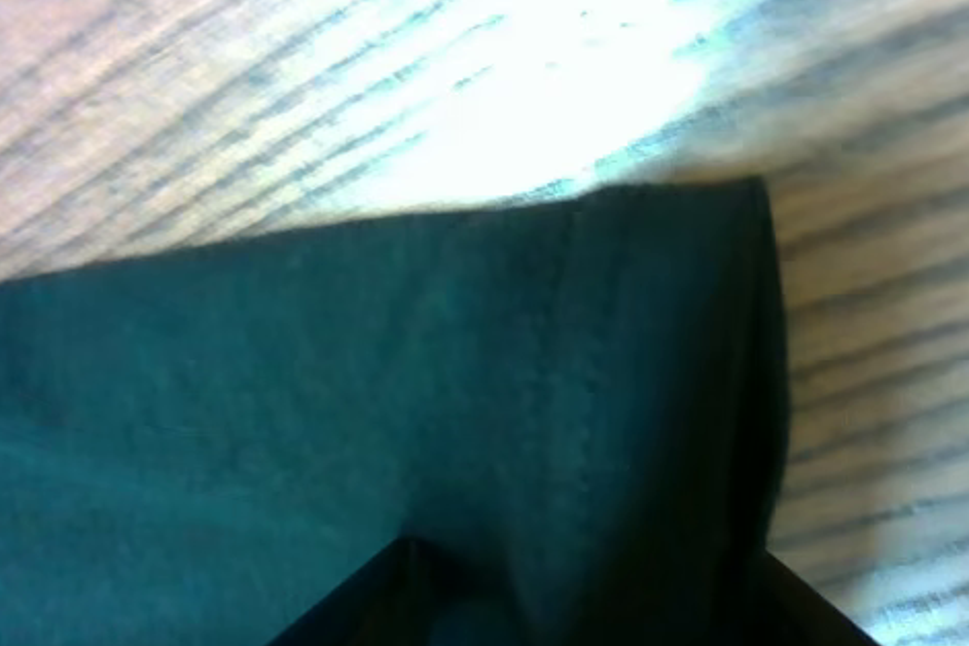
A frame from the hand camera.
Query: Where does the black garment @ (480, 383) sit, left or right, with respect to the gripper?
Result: Left
